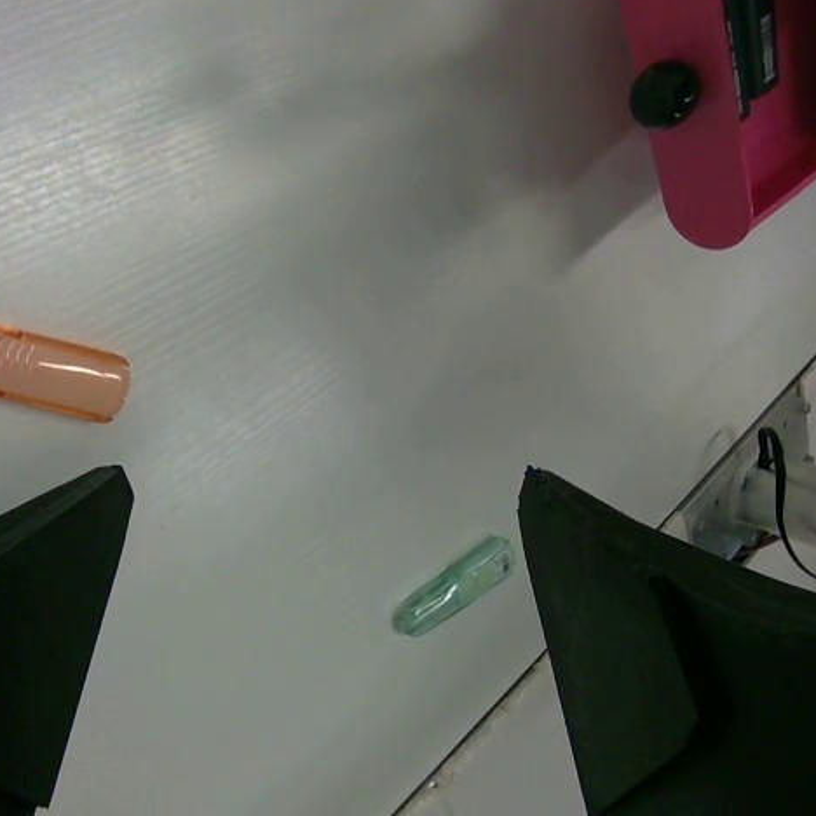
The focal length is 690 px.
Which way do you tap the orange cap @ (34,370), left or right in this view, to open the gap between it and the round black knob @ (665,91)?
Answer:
left
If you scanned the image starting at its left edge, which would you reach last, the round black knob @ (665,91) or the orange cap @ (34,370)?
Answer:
the round black knob
